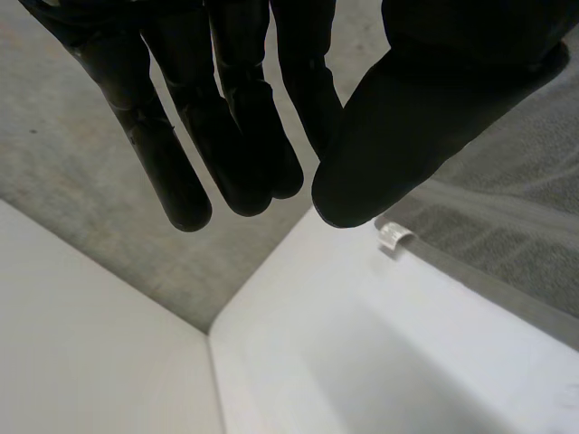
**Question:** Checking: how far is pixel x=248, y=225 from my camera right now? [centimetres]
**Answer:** 73.8 cm

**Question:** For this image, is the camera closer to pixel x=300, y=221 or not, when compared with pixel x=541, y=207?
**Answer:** no

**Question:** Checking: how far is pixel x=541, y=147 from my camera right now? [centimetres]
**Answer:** 40.2 cm

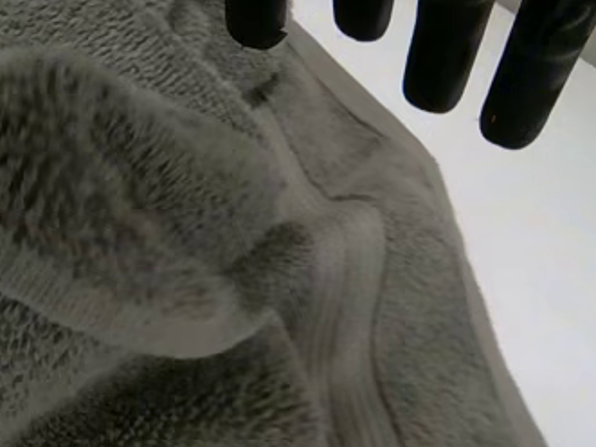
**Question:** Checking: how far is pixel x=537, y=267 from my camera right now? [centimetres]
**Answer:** 37.0 cm

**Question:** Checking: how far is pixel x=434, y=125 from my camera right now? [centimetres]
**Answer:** 45.3 cm

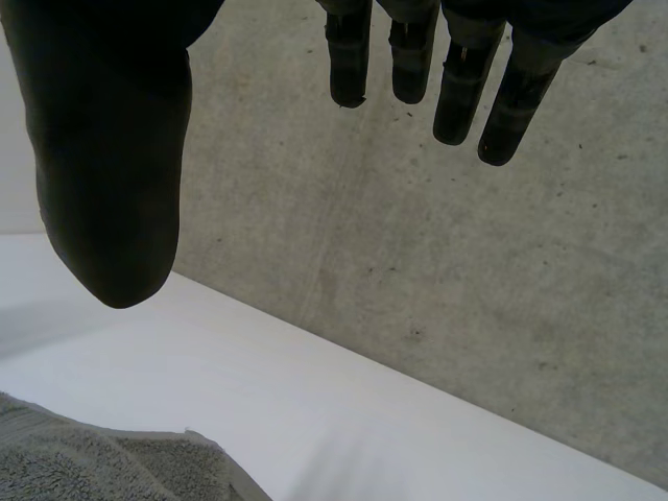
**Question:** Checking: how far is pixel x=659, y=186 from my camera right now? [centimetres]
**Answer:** 58.8 cm

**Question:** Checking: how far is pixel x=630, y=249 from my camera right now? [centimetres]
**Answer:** 60.5 cm

